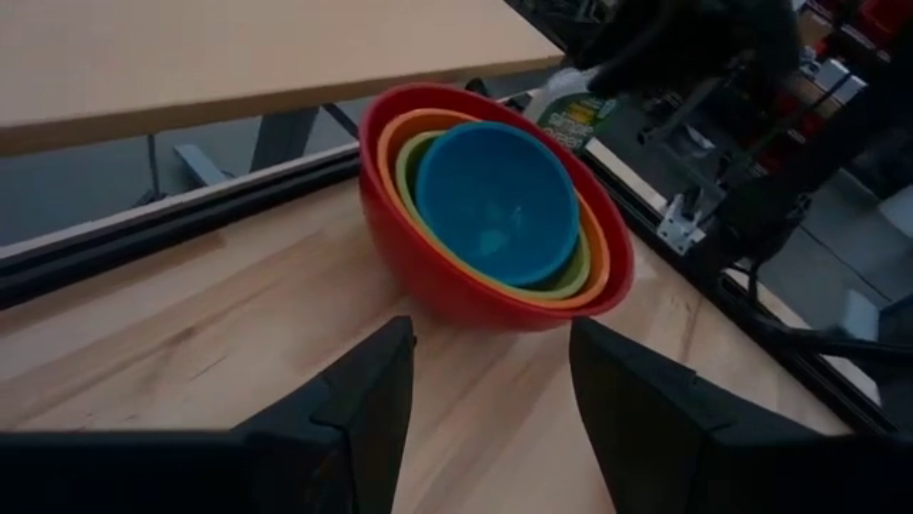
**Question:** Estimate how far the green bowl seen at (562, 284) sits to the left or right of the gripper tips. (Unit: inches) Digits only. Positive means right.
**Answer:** 3.0

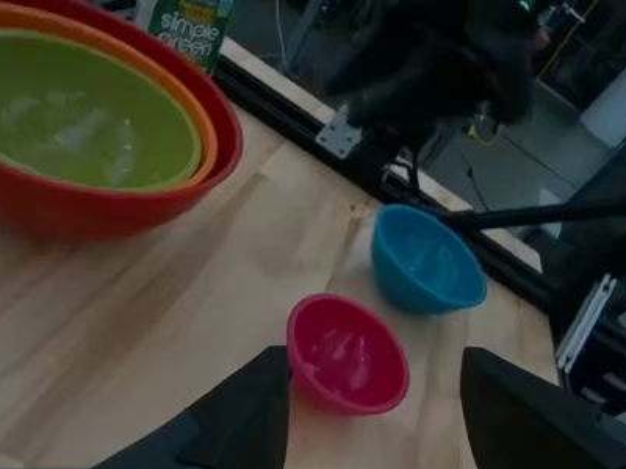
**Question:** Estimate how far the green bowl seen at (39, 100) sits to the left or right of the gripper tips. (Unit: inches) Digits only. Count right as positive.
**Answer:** -10.2

